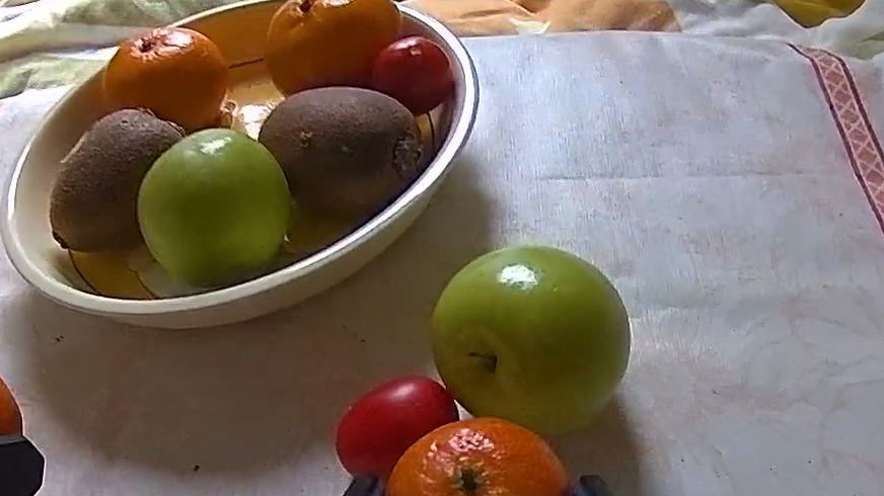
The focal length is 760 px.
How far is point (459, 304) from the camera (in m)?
0.205
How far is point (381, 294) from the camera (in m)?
0.263
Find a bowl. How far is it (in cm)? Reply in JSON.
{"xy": [104, 274], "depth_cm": 27.0}
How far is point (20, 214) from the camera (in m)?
0.266
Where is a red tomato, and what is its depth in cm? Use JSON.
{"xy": [397, 411], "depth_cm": 20.5}
